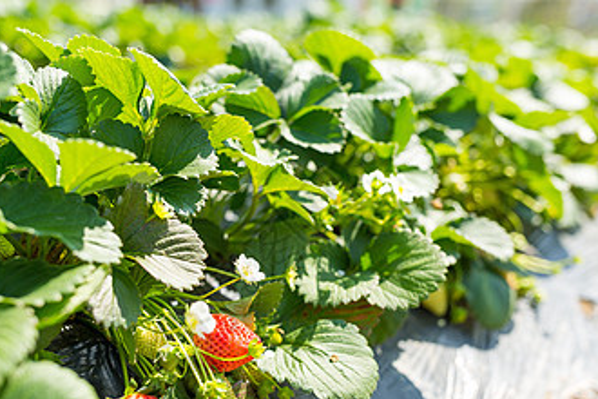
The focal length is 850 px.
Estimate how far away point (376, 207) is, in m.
0.551
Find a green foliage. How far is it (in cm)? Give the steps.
Location: (327, 361)
Edge pixels: (274, 350), (377, 374)
Apparent size = √((377 - 274)² + (374 - 350)²) = 106 px
Actual size ≈ 5.7 cm
Depth = focal length · actual size / apparent size = 850 · 5.7 / 106 = 45.7 cm
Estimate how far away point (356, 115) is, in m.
0.572
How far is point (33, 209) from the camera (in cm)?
37.7
